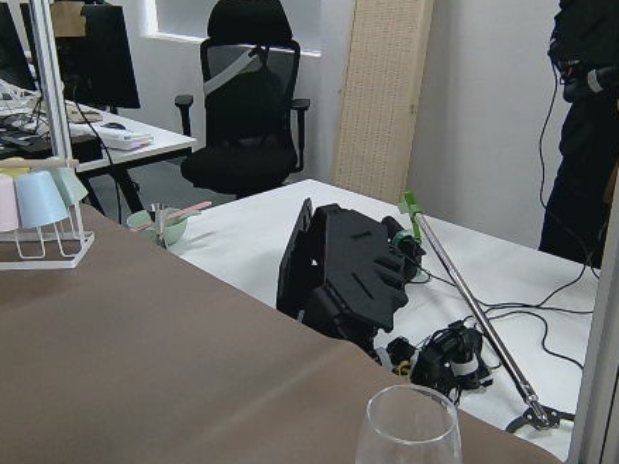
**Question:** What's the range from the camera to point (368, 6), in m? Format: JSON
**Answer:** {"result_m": 2.79}

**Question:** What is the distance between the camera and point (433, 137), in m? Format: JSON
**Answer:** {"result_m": 2.94}

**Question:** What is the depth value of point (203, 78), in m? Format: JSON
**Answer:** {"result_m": 3.34}

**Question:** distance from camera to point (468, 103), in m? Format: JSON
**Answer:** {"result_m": 2.77}

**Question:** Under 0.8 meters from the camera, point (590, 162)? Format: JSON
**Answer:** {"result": false}

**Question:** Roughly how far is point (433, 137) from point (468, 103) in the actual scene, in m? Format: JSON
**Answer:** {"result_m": 0.24}

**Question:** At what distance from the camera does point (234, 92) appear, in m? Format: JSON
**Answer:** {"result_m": 3.29}

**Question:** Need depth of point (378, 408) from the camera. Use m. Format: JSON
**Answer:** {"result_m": 0.46}

